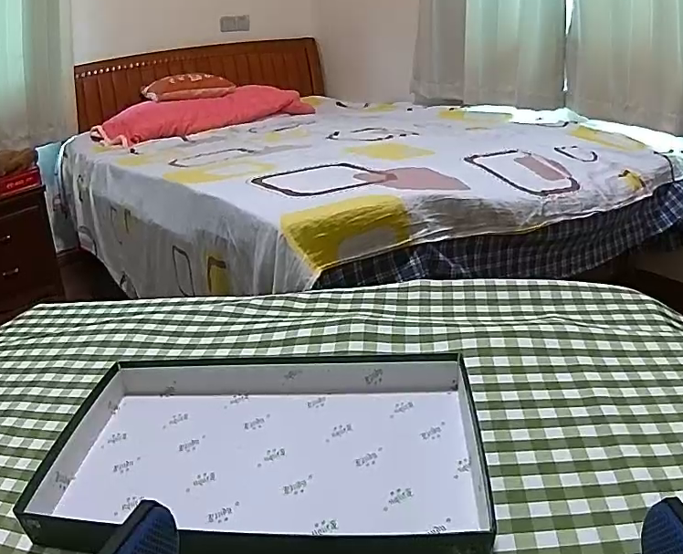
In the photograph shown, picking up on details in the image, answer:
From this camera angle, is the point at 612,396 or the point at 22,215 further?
the point at 22,215

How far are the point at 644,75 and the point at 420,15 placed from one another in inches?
42.80

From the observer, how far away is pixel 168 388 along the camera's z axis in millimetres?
520

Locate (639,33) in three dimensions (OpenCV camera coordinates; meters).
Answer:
(0.924, -0.826, 1.519)

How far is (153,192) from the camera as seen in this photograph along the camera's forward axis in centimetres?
125.7

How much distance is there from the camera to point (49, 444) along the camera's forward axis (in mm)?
458

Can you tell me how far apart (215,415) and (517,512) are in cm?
27.1

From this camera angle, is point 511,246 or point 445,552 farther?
point 511,246

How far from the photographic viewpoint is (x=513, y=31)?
6.327 feet

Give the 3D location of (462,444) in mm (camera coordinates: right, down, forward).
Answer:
(94, 131, 419)

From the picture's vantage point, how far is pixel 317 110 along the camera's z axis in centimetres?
255.9

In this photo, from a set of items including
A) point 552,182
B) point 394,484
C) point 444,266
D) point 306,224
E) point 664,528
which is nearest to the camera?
point 664,528

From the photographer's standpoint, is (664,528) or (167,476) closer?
(664,528)

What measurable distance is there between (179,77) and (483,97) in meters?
1.353

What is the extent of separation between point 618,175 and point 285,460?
1.247m

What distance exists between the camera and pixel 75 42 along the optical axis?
2354mm

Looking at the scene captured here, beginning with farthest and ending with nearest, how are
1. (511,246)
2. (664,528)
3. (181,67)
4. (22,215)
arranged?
(181,67), (22,215), (511,246), (664,528)

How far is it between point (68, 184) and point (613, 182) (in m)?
2.009

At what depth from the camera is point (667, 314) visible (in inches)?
25.75

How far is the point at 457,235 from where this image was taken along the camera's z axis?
3.194ft

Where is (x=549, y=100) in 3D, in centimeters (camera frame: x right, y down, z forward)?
(74.3, -67.0, 191.3)

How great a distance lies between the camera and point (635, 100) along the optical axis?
1.601m

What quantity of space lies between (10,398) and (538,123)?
1839 mm
